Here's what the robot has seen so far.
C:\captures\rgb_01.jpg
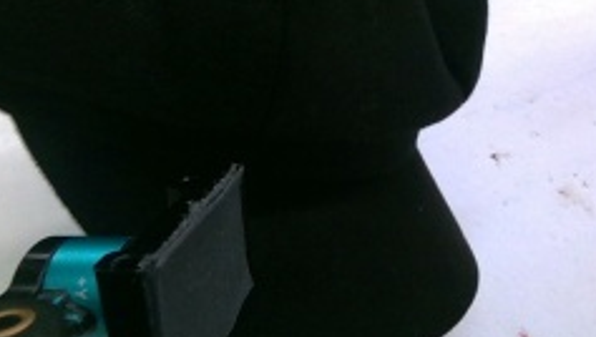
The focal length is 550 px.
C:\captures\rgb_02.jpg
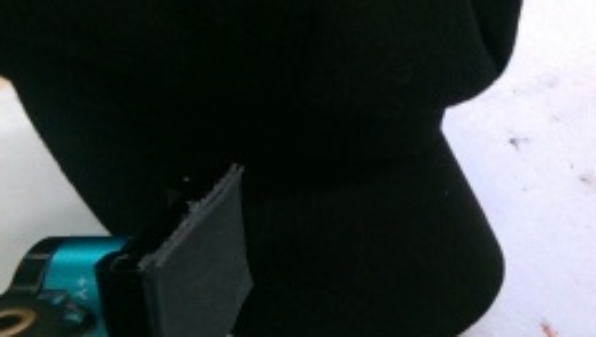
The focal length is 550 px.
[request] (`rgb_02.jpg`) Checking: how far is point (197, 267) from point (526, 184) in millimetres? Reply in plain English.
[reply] Straight-line distance, point (197, 267) to point (526, 184): 266 millimetres.
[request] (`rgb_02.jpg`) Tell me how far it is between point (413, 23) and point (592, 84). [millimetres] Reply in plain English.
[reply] Taking depth into account, point (413, 23) and point (592, 84) are 319 millimetres apart.
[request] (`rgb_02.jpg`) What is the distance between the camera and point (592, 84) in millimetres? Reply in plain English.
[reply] Point (592, 84) appears at a camera distance of 371 millimetres.
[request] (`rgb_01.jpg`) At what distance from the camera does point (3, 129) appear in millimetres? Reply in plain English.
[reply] Along the camera's viewing axis, point (3, 129) is 437 millimetres out.
